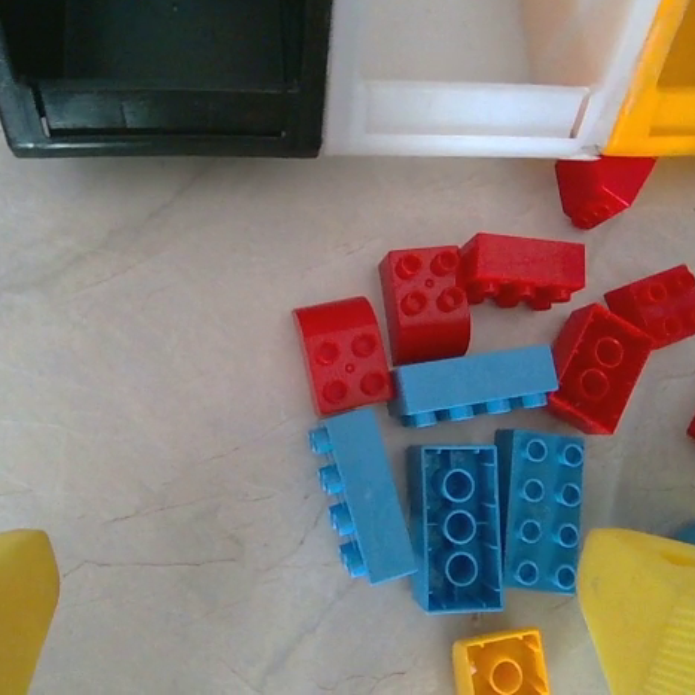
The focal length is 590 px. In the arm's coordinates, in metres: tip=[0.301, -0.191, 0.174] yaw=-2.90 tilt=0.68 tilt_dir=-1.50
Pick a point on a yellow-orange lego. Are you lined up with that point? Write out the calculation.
Yellow-orange lego: pixel (502, 664)
Spot straight below the gripper: (263, 501)
Offset right in the image ≈ 0.092 m
Offset up in the image ≈ -0.063 m
Image right, in the arm's axes = (cos(yaw), sin(yaw)) = (cos(-2.90), sin(-2.90)) = (-0.971, -0.239)
Image up, in the arm's axes = (-sin(yaw), cos(yaw)) = (0.239, -0.971)
Move = offset right × image right + offset up × image up = 0.092 × (-0.971, -0.239) + (-0.063) × (0.239, -0.971) = (-0.104, 0.039) m
Target = tip + move = (0.301, -0.191) + (-0.104, 0.039) = (0.197, -0.152) m
Length of the move = √((-0.104)² + 0.039²) = 0.111 m
Lined up (within 0.02 m)? 0.111 ≥ 0.02, so no
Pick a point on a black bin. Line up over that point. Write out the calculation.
Black bin: pixel (101, 66)
Spot straight below the gripper: (263, 501)
Offset right in the image ≈ -0.077 m
Offset up in the image ≈ 0.190 m
Image right, in the arm's axes = (cos(yaw), sin(yaw)) = (cos(-2.90), sin(-2.90)) = (-0.971, -0.239)
Image up, in the arm's axes = (-sin(yaw), cos(yaw)) = (0.239, -0.971)
Move = offset right × image right + offset up × image up = -0.077 × (-0.971, -0.239) + 0.190 × (0.239, -0.971) = (0.120, -0.166) m
Target = tip + move = (0.301, -0.191) + (0.120, -0.166) = (0.421, -0.357) m
Length of the move = √(0.120² + (-0.166)²) = 0.205 m
Lined up before the move (within 0.02 m)? 0.205 ≥ 0.02, so no
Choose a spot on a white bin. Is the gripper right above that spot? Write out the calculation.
White bin: pixel (448, 69)
Spot straight below the gripper: (263, 501)
Offset right in the image ≈ 0.086 m
Offset up in the image ≈ 0.202 m
Image right, in the arm's axes = (cos(yaw), sin(yaw)) = (cos(-2.90), sin(-2.90)) = (-0.971, -0.239)
Image up, in the arm's axes = (-sin(yaw), cos(yaw)) = (0.239, -0.971)
Move = offset right × image right + offset up × image up = 0.086 × (-0.971, -0.239) + 0.202 × (0.239, -0.971) = (-0.035, -0.217) m
Target = tip + move = (0.301, -0.191) + (-0.035, -0.217) = (0.266, -0.408) m
Length of the move = √((-0.035)² + (-0.217)²) = 0.220 m
Lined up (within 0.02 m)? 0.220 ≥ 0.02, so no
